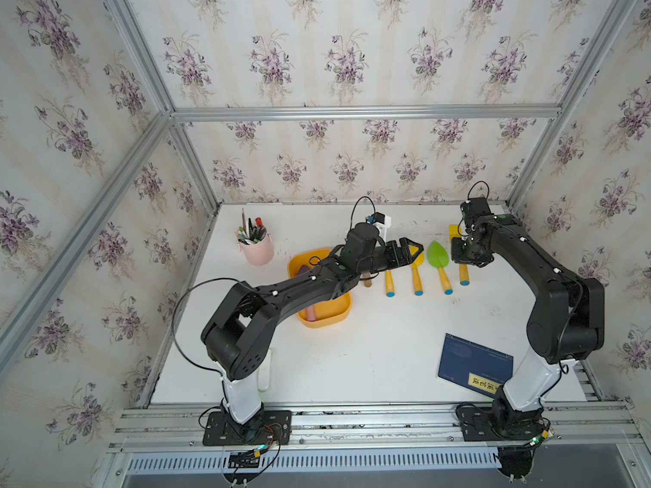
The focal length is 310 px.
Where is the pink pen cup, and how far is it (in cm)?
(253, 240), 95.6 cm
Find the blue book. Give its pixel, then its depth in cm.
(481, 368), 83.6 cm
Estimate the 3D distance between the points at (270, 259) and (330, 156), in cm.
41.7
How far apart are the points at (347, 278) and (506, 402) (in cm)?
42.3
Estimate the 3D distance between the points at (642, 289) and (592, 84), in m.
0.568
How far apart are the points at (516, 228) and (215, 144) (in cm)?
94.8
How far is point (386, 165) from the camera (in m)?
1.153
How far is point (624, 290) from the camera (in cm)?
80.2
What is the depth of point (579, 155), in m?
0.942
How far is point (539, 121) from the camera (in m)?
1.019
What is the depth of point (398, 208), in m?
1.260
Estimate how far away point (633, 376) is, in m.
0.772
